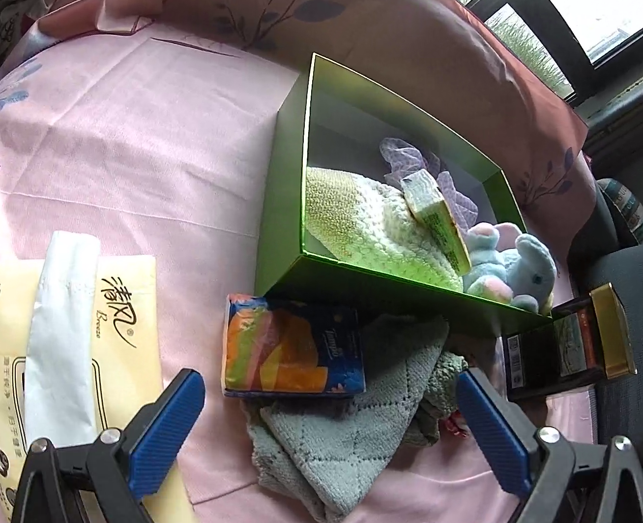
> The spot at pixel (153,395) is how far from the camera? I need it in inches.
3.6 inches
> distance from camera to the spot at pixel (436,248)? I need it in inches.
7.5 inches
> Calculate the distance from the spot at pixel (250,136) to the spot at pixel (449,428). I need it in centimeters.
28.4 centimeters
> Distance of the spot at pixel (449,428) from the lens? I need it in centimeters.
18.8 centimeters
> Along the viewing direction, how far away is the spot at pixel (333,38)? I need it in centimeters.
33.6 centimeters
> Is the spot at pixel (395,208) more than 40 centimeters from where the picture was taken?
No
